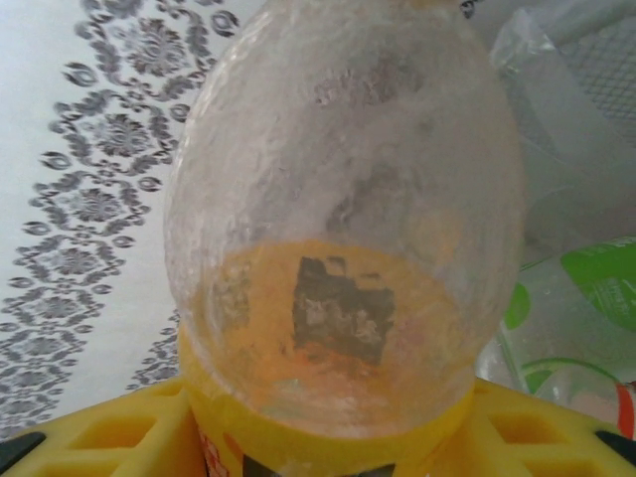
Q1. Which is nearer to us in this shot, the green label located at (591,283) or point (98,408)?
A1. Point (98,408) is in front.

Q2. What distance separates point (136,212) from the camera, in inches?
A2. Its depth is about 11.2 inches.

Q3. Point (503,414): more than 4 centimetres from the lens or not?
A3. yes

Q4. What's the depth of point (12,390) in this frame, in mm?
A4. About 389 millimetres.

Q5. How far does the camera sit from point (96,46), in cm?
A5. Depth: 20.0 centimetres.

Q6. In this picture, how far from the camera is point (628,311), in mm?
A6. About 151 millimetres from the camera.

